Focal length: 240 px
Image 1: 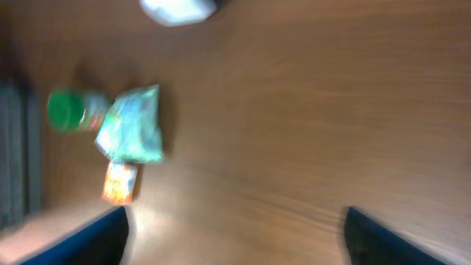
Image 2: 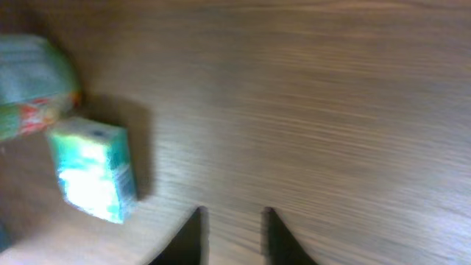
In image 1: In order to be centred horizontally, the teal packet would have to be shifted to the right.
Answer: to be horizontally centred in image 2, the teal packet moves right.
